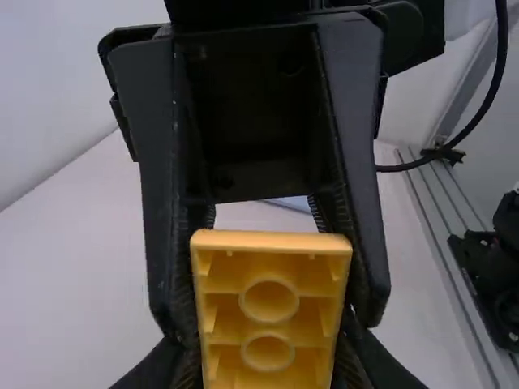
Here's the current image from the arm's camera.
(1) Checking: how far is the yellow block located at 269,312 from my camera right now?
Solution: 0.069 meters.
